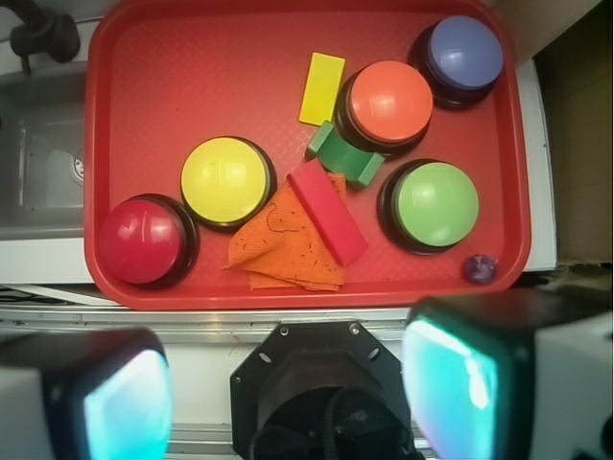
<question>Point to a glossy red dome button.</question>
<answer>column 142, row 241</answer>
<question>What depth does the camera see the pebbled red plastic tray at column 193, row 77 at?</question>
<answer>294mm.</answer>
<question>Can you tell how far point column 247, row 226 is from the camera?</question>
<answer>265mm.</answer>
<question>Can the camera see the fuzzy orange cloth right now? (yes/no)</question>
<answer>Yes.</answer>
